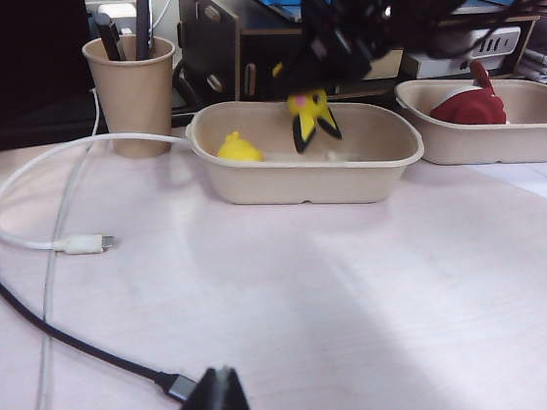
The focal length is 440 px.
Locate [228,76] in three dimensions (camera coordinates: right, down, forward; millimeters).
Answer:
(-41, -116, 400)

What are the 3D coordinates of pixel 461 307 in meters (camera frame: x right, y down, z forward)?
(0.117, 0.064, 0.280)

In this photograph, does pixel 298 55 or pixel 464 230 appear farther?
pixel 464 230

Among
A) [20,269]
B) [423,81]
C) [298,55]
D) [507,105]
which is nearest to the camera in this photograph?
[20,269]

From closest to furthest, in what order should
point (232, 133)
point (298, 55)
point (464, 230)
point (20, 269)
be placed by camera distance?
point (20, 269), point (298, 55), point (464, 230), point (232, 133)

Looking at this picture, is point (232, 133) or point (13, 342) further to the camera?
point (232, 133)

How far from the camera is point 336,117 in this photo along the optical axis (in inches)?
16.10

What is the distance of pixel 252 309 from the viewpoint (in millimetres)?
268

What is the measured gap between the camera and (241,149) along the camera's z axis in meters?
0.35

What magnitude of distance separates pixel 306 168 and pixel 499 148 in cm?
20.9

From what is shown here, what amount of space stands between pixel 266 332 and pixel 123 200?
16.7 centimetres

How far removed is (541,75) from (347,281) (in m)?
0.39

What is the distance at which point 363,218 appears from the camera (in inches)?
13.78

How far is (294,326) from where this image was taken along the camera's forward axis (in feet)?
0.85

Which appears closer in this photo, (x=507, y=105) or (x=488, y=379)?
(x=488, y=379)

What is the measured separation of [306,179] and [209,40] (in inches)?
7.42

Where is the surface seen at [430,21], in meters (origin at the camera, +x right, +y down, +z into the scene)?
(0.096, -0.112, 0.275)

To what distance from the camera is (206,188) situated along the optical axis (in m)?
0.37

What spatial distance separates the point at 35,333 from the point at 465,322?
248 millimetres

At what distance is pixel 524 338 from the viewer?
0.863 feet

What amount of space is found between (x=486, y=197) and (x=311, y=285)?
0.19 m

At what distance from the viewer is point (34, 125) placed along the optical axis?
40.9 centimetres

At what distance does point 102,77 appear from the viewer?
1.166 ft
